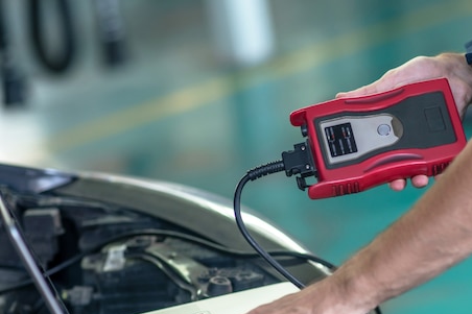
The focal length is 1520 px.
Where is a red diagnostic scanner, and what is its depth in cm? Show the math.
Pixel: (380, 137)
Edges: (297, 147), (457, 118)
Size in pixels = √((457 - 297)² + (147 - 118)²) = 163 px
True size ≈ 18.7 cm
Depth = focal length × true size / size in pixels = 1520 × 18.7 / 163 = 174.4 cm
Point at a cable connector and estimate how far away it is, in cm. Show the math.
Pixel: (299, 164)
Edges: (296, 144), (304, 188)
Size in pixels = √((304 - 296)² + (188 - 144)²) = 45 px
True size ≈ 5.1 cm
Depth = focal length × true size / size in pixels = 1520 × 5.1 / 45 = 172.3 cm
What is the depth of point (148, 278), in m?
1.919
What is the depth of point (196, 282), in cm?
183.3
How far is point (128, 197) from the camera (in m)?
2.061
